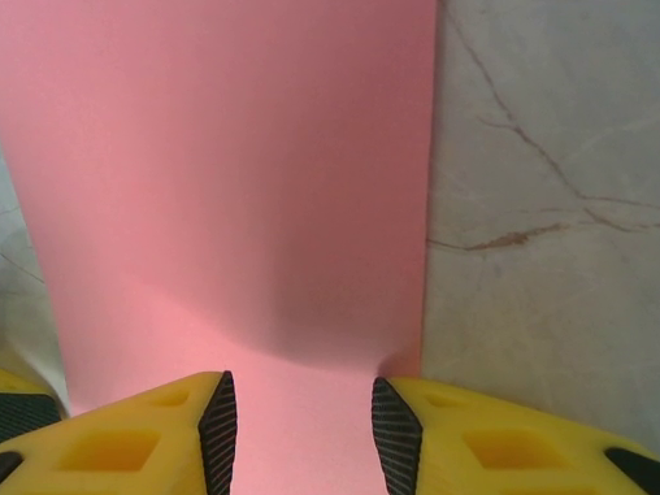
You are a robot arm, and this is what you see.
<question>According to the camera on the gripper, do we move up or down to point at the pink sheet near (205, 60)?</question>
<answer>up</answer>
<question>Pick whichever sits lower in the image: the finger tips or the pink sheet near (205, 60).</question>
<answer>the finger tips</answer>
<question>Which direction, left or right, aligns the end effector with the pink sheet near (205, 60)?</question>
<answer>left</answer>
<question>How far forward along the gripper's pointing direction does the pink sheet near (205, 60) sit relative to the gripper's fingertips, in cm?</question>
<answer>1.4 centimeters</answer>
